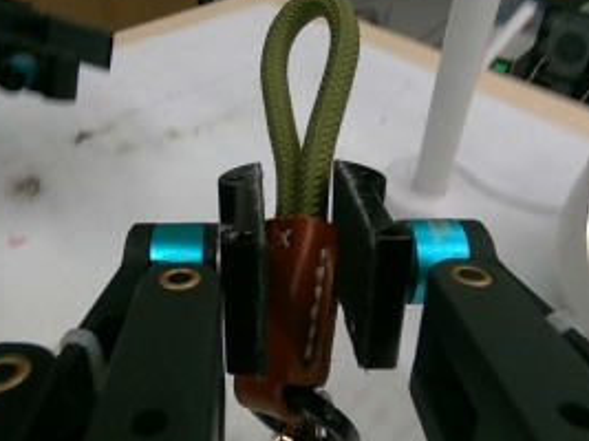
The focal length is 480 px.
> So is the keychain seen at (301,188) further from the camera than 5 centimeters, would you say? Format: JSON
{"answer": true}
> So is the point at (234,338) further from the camera than 12 centimeters, would you say? Format: JSON
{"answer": false}
> So is the point at (195,329) further from the camera than 5 centimeters, would you say? Format: JSON
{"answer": true}
